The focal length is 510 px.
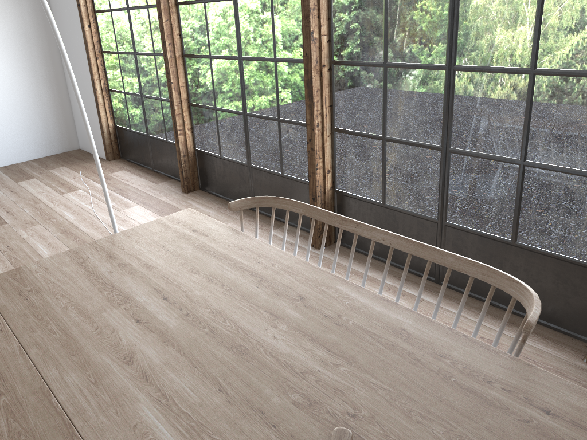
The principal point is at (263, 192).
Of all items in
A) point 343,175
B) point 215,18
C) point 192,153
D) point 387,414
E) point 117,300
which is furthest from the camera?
point 192,153

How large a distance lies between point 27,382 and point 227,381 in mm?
541

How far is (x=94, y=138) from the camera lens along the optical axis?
6332 mm

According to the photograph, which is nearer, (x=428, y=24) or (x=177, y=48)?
(x=428, y=24)

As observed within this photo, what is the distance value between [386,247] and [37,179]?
4.14 m

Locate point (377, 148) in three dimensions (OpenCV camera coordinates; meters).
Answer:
(0.69, -0.27, 3.10)

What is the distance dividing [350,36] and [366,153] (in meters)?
0.72

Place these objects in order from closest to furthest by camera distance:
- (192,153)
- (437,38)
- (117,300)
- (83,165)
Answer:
(117,300), (437,38), (192,153), (83,165)

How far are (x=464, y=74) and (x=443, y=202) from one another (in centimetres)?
71

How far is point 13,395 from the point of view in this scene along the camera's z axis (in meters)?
1.31

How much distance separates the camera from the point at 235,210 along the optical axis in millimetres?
2331

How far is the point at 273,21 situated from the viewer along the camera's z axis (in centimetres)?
349

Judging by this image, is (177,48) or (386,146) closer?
(386,146)

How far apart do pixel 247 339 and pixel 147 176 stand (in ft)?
13.9

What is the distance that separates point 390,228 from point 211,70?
203 cm

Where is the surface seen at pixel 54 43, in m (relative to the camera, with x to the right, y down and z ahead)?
(-2.64, -1.87, 6.35)

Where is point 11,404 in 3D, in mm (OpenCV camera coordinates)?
(-636, 533, 1277)

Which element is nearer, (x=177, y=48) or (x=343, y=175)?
(x=343, y=175)

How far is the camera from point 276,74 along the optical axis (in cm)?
362

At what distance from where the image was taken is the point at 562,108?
2.24 metres

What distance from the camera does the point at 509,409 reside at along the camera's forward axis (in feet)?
3.75

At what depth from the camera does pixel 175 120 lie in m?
4.63

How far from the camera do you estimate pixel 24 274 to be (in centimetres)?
193
